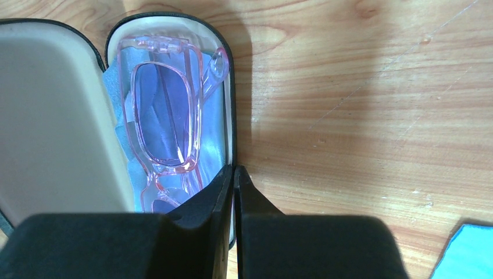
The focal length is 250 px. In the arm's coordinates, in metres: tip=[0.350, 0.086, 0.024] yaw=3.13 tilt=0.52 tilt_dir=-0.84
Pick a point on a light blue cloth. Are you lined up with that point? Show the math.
Light blue cloth: at (466, 263)
Where the gripper would land: (237, 166)
Gap right in the picture ≈ 0.126 m
Gap up in the picture ≈ -0.029 m
Picture right, in the arm's axes = (cos(yaw), sin(yaw)) = (cos(3.13), sin(3.13)) = (-1.000, 0.012)
Picture up, in the arm's axes = (-sin(yaw), cos(yaw)) = (-0.012, -1.000)
Move = gap right × picture right + gap up × picture up = 0.126 × (-1.000, 0.012) + (-0.029) × (-0.012, -1.000) = (-0.126, 0.031) m
Target = tip + move = (0.350, 0.086) + (-0.126, 0.031) = (0.224, 0.117) m
Distance to move = √((-0.126)² + 0.031²) = 0.130 m
Lined up (within 0.02 m)? 0.130 ≥ 0.02, so no
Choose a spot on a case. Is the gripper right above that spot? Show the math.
Case: at (64, 174)
Where the gripper would land: (237, 166)
Gap right in the picture ≈ -0.126 m
Gap up in the picture ≈ -0.021 m
Picture right, in the arm's axes = (cos(yaw), sin(yaw)) = (cos(3.13), sin(3.13)) = (-1.000, 0.012)
Picture up, in the arm's axes = (-sin(yaw), cos(yaw)) = (-0.012, -1.000)
Move = gap right × picture right + gap up × picture up = -0.126 × (-1.000, 0.012) + (-0.021) × (-0.012, -1.000) = (0.126, 0.019) m
Target = tip + move = (0.350, 0.086) + (0.126, 0.019) = (0.476, 0.105) m
Distance to move = √(0.126² + 0.019²) = 0.127 m
Lined up (within 0.02 m)? 0.127 ≥ 0.02, so no
